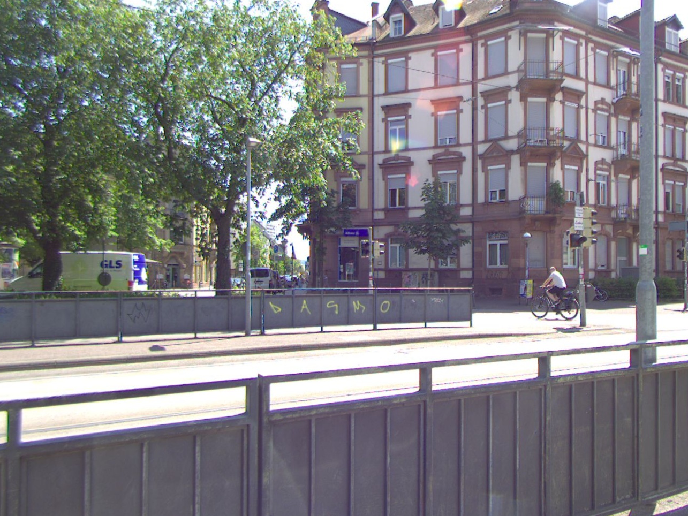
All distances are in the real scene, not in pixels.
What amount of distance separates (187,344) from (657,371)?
783cm

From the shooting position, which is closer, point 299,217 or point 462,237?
point 462,237

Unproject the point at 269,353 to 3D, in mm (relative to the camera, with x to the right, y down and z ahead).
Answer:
(-1330, 1653, 9658)

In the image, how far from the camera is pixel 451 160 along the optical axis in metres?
32.1

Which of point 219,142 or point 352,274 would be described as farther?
point 352,274

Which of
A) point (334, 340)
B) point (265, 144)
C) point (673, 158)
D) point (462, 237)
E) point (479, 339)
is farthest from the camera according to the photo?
point (673, 158)

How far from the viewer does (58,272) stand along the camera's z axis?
21876 mm

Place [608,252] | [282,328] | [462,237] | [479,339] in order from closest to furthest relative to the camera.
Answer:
[479,339], [282,328], [462,237], [608,252]

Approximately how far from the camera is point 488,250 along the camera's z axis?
31.2 m

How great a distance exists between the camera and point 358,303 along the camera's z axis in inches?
508

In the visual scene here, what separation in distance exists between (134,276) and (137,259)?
0.74 metres

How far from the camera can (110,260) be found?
25.1 metres

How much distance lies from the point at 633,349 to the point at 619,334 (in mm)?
2559

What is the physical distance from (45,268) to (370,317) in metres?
14.9

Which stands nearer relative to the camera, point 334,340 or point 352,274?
point 334,340

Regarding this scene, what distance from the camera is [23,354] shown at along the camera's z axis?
862 cm

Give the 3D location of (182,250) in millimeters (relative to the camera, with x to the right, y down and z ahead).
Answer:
(-19646, -876, 66593)

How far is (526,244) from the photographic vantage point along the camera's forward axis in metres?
29.6

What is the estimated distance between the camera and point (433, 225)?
2801 centimetres

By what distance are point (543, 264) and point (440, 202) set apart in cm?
709

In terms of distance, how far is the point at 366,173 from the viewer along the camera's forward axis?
34.3 metres

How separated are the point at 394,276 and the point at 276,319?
2200 centimetres

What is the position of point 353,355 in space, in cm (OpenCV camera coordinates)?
(18, 166, 928)
